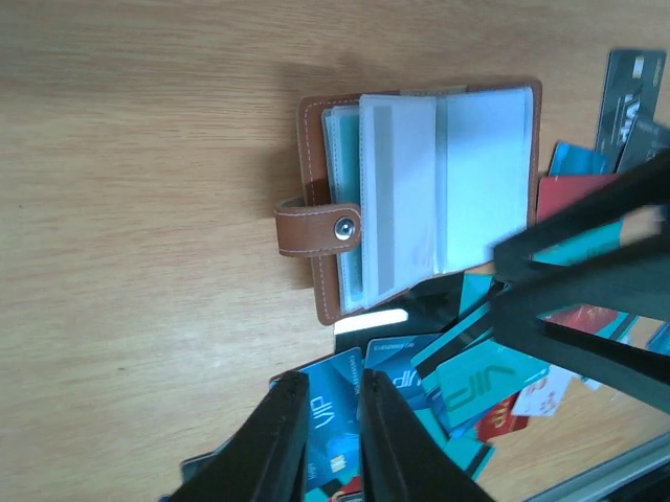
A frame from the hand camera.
Question: How far away does the small brown leather-like card holder located at <312, 157> sit from the point where this was shot in millimeters?
Answer: 170 mm.

Question: How far away does the spot at <106, 419> sit from the point where this was shot in millimeters?
Answer: 188 mm.

Question: How far away does the spot at <391, 84> sit from the point where this was shot in millimeters?
Answer: 199 mm.

